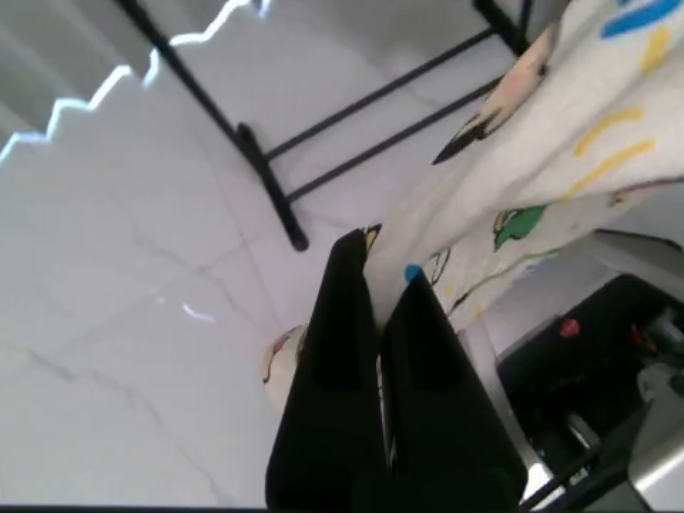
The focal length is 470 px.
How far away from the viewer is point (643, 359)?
2.512 feet

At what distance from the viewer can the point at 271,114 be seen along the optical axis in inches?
50.31

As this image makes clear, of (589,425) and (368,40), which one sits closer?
(589,425)

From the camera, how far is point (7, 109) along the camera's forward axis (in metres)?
1.25

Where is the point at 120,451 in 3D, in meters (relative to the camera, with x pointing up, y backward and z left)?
(-0.468, -1.078, 0.533)

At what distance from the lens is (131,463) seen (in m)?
1.07

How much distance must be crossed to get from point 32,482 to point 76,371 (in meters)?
0.28

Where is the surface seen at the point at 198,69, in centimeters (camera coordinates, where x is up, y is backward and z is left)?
(55.3, -134.3, 42.4)

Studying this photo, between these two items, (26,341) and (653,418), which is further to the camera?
(26,341)

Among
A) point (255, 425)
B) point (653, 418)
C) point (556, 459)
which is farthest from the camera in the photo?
point (255, 425)

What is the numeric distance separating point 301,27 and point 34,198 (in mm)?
925

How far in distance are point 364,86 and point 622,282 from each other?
2.681 ft

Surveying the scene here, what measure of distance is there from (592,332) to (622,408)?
0.13 metres

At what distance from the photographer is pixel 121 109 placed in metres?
1.34

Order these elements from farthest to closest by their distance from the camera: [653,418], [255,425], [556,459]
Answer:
[255,425] → [556,459] → [653,418]

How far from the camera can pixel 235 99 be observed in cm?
130.6

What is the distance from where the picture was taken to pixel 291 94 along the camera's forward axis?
50.64 inches

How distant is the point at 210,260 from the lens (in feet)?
3.88

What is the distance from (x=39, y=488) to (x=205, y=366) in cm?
50.0

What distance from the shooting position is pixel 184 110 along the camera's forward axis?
1.32 meters

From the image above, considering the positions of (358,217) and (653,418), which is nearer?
(653,418)

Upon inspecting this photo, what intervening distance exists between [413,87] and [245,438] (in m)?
0.98

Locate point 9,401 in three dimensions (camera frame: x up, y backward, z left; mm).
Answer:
(-377, -1156, 867)
